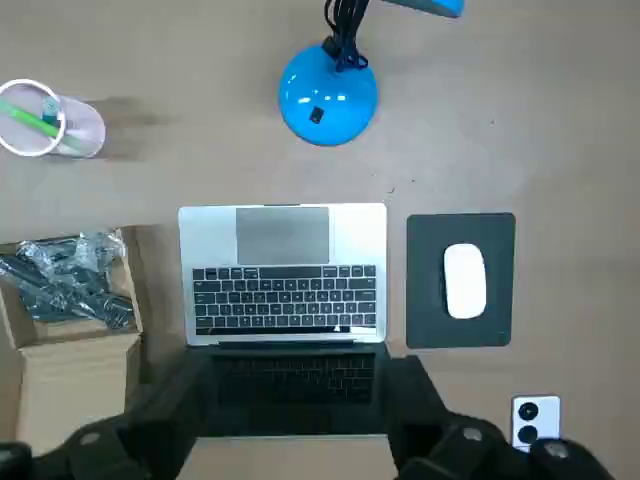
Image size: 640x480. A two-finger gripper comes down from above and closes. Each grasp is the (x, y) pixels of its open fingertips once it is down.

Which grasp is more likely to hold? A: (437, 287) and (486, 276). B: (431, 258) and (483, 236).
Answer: A

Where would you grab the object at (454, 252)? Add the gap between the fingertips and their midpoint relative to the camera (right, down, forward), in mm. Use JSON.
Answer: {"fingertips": [[436, 282], [487, 277]], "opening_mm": 76, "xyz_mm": [209, 54, 580]}

